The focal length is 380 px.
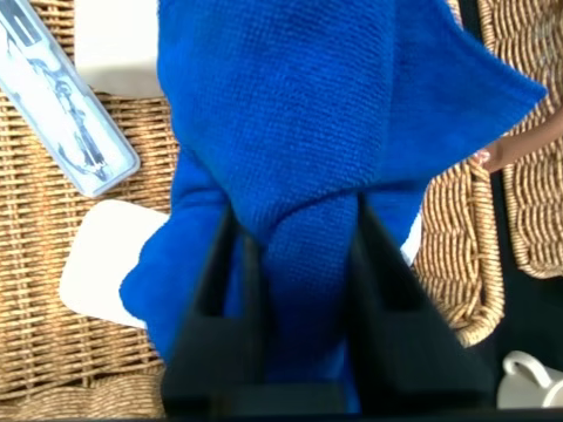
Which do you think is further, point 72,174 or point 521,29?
point 521,29

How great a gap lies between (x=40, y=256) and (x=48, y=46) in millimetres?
110

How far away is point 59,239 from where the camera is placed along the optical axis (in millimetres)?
199

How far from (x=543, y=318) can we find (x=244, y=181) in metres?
0.32

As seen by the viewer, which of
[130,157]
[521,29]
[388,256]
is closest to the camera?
[388,256]

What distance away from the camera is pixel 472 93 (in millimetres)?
98

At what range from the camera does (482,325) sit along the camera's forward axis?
20.6cm

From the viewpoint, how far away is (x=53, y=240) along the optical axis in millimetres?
198

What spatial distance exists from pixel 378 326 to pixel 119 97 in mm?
194

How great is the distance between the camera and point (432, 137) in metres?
0.10

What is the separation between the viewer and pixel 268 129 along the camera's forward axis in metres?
0.08

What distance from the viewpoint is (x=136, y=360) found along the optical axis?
20.9cm

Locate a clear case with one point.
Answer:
(41, 87)

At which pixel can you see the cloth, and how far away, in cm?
(292, 129), 8.3 cm

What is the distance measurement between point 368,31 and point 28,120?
182 millimetres

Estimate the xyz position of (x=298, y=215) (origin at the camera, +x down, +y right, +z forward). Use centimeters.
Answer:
(0.1, 0.4, 8.9)

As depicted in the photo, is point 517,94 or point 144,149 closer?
point 517,94

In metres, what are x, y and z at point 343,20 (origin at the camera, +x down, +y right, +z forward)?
(-0.039, 0.013, 0.078)

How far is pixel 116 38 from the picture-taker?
0.565 ft
